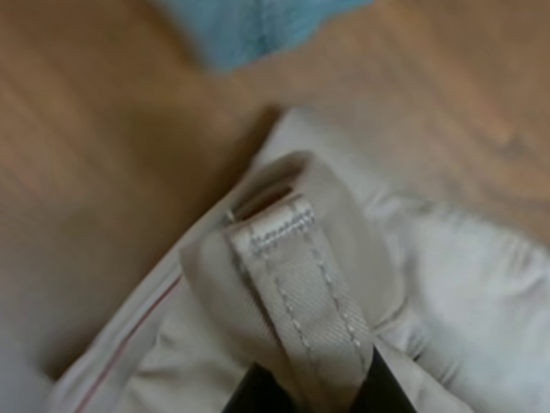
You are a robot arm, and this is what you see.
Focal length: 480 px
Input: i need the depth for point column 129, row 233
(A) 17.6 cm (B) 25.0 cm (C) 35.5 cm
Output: (A) 17.6 cm
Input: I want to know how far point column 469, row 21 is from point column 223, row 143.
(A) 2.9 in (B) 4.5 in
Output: (B) 4.5 in
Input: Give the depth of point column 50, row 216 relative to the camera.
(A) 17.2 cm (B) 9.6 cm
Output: (A) 17.2 cm
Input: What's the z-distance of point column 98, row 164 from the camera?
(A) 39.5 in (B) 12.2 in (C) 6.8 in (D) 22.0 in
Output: (C) 6.8 in
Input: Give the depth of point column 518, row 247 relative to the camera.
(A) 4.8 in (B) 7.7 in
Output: (B) 7.7 in
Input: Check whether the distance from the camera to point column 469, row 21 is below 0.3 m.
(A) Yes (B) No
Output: (A) Yes
